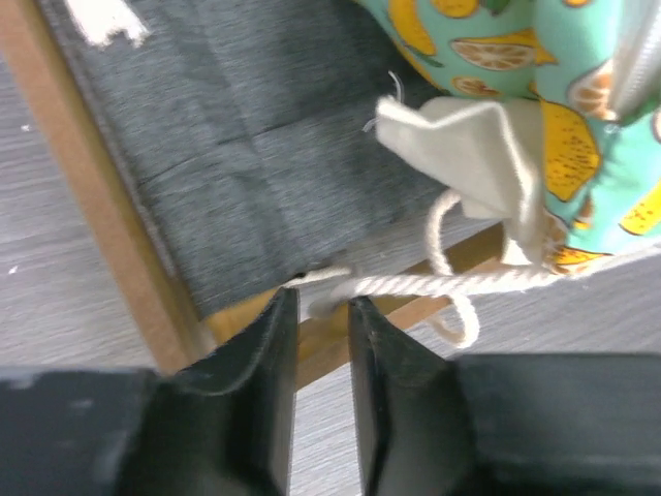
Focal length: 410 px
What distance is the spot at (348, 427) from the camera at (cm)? roughly 25.6 cm
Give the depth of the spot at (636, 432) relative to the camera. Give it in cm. roughly 3.1 cm
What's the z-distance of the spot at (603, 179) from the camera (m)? roughly 0.087 m
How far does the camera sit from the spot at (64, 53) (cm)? roughly 14.0 cm
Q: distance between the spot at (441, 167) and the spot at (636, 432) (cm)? roughly 9.9 cm
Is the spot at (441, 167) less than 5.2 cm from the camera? no
